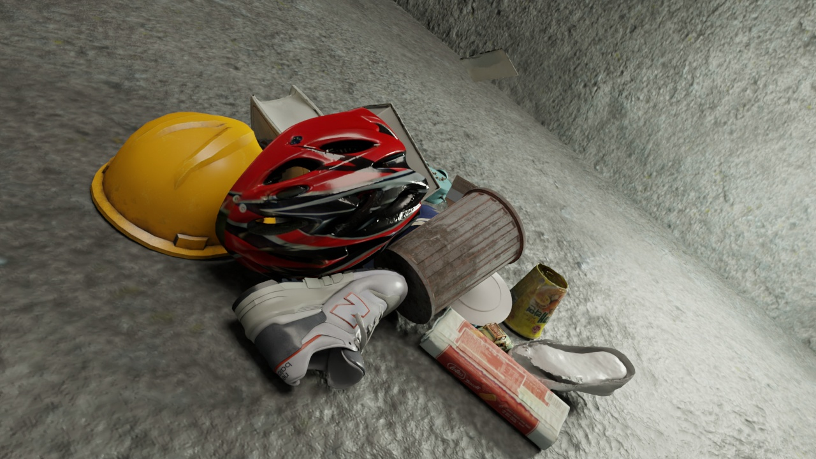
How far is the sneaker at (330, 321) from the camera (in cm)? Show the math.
Edge pixels: (233, 311), (407, 292)
Physical size across the line of sight ≈ 20.5 cm
Size in the image = √((407 - 233)² + (311 - 292)²) = 175 px
Focal length ≈ 580 px
Distance from the camera = focal length × physical size / size in the image = 580 × 20.5 / 175 = 67.9 cm
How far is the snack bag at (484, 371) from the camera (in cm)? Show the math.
Edge pixels: (432, 324), (559, 431)
Physical size across the line of sight ≈ 23.3 cm
Size in the image = √((559 - 432)² + (431 - 324)²) = 166 px
Distance from the camera = focal length × physical size / size in the image = 580 × 23.3 / 166 = 81.4 cm
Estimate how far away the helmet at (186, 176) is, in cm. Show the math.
Edge pixels: (95, 207), (226, 251)
Physical size across the line of sight ≈ 17.7 cm
Size in the image = √((226 - 95)² + (251 - 207)²) = 138 px
Distance from the camera = focal length × physical size / size in the image = 580 × 17.7 / 138 = 74.4 cm
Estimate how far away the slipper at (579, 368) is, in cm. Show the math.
Edge pixels: (509, 353), (634, 369)
Physical size across the line of sight ≈ 20.0 cm
Size in the image = √((634 - 509)² + (369 - 353)²) = 126 px
Distance from the camera = focal length × physical size / size in the image = 580 × 20.0 / 126 = 92.1 cm
